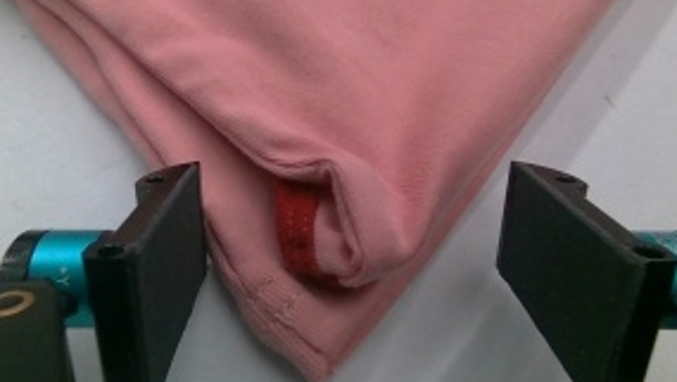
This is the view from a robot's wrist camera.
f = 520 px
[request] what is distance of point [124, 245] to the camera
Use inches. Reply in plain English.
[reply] In this image, the depth of point [124, 245] is roughly 2.5 in.
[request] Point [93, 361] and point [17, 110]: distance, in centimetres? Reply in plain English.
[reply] Between point [93, 361] and point [17, 110], the distance is 6.9 cm.
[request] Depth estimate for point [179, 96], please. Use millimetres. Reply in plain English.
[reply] The distance between the lens and point [179, 96] is 114 mm.
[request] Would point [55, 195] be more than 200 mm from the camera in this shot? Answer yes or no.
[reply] No.
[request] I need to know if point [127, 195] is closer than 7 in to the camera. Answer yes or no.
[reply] Yes.
